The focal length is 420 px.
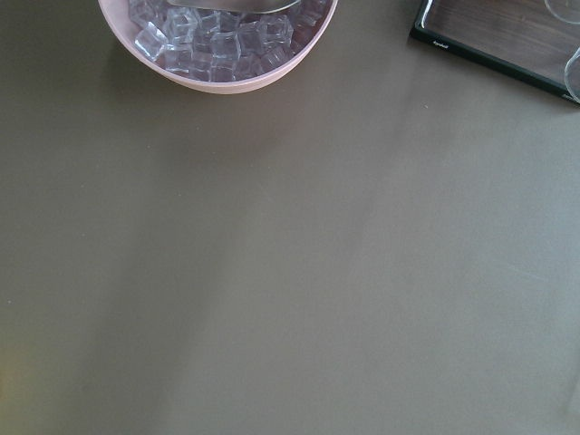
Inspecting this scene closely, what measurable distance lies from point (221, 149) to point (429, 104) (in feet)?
0.724

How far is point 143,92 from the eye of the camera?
427 millimetres

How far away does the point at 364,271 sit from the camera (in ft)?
1.389

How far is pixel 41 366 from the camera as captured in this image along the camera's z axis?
0.405 meters

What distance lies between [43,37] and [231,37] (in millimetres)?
208

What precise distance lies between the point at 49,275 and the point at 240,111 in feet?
0.819

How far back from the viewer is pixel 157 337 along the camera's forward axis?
411 mm

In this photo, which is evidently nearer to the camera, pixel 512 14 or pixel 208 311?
pixel 208 311

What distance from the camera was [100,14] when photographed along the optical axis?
0.431 m

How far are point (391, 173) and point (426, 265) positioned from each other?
0.327 ft

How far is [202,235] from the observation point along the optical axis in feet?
1.376

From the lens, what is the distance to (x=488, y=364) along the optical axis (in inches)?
16.62

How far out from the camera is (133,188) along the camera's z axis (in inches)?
16.54

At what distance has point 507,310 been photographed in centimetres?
42.6

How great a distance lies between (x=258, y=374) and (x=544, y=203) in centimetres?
34.1

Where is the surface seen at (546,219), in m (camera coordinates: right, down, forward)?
(0.265, 0.004, 0.434)

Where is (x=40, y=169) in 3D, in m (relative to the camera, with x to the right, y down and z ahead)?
(-0.250, -0.047, 0.418)

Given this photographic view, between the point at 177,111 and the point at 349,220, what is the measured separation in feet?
0.681

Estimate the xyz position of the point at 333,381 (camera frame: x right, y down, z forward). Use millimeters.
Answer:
(42, 164, 415)
